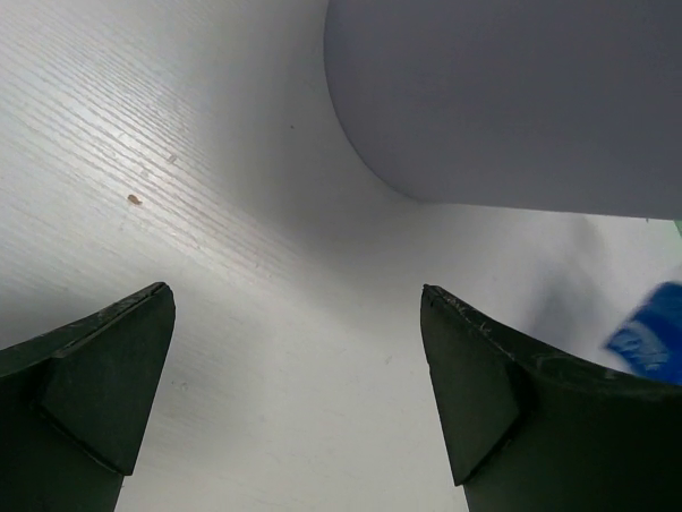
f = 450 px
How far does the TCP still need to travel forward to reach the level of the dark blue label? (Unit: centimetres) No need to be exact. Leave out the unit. 6
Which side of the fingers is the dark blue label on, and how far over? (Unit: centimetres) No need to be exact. right: 24
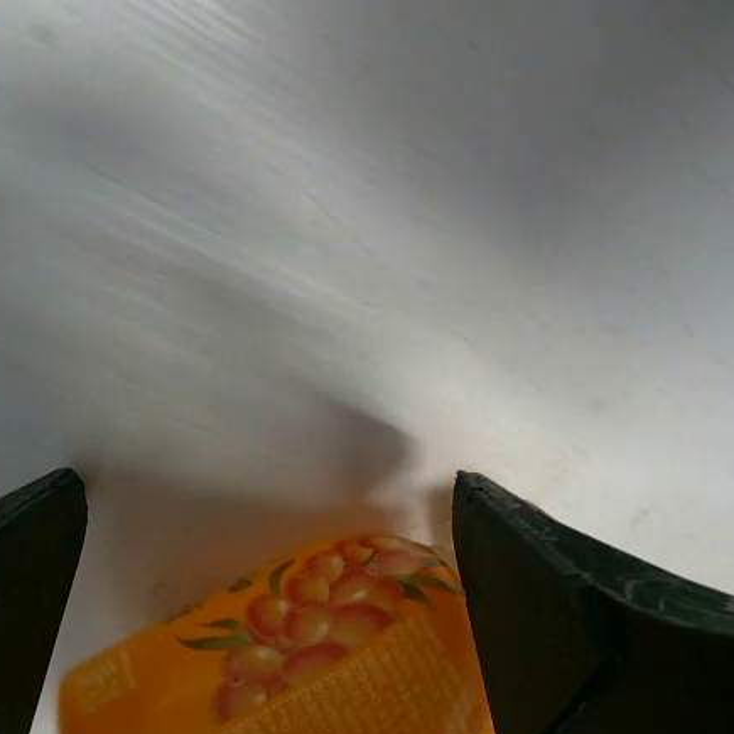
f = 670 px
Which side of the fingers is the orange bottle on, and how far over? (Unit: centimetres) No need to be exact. right: 1
